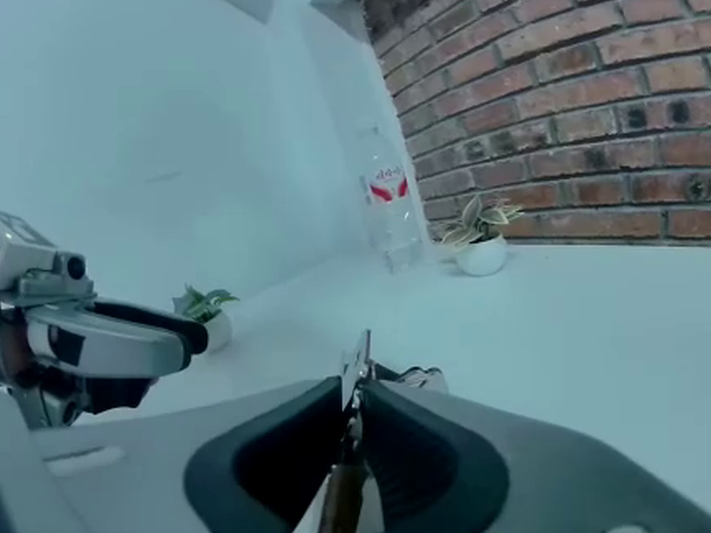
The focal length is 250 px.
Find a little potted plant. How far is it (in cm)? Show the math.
Position in the image: (478, 242)
Opposite edges: (451, 224), (506, 244)
Size in pixels = √((506 − 451)² + (244 − 224)²) = 59 px
True size ≈ 6.5 cm
Distance = focal length × true size ÷ size in pixels = 250 × 6.5 ÷ 59 = 27.5 cm
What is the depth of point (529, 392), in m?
0.119
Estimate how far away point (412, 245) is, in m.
0.345
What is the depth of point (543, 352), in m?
0.140
